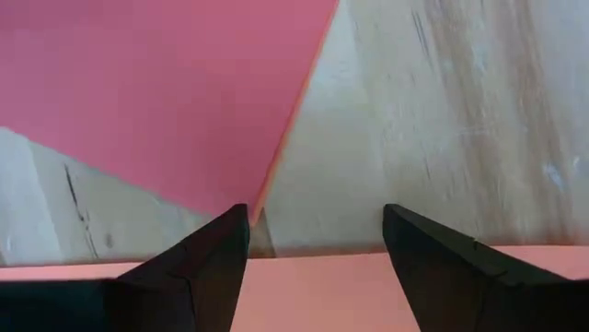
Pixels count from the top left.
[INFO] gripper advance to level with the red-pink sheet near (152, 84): 1.6 centimeters
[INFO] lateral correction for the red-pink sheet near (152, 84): left
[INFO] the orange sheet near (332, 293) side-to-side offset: 0.4 centimeters to the right
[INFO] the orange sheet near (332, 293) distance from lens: 10.8 centimeters
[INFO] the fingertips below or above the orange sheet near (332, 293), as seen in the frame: above
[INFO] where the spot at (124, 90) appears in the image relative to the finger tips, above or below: above
